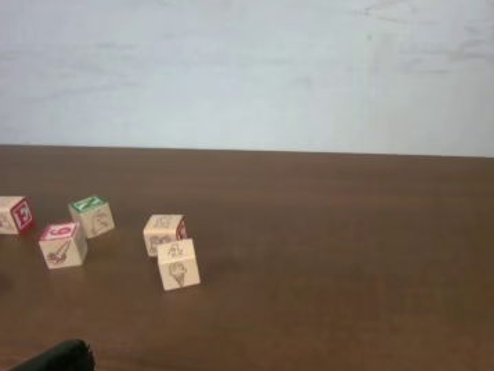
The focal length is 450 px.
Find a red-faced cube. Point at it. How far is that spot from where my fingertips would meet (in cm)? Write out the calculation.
Where the fingertips would meet: at (303, 365), depth: about 9.5 cm
Red-faced cube: at (8, 216), depth: about 45.6 cm
Forward = object depth - fingertip depth = 45.6 - 9.5 = 36.1 cm
Right of the fingertips: about -30.2 cm
Down from the fingertips: about -1.8 cm
Total distance = sqrt(forward^2 + right^2 + down^2) = sqrt(36.1^2 + (-30.2)^2 + (-1.8)^2) = 47.1 cm
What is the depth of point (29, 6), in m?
0.588
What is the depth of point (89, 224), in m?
0.453
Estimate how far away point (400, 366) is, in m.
0.309
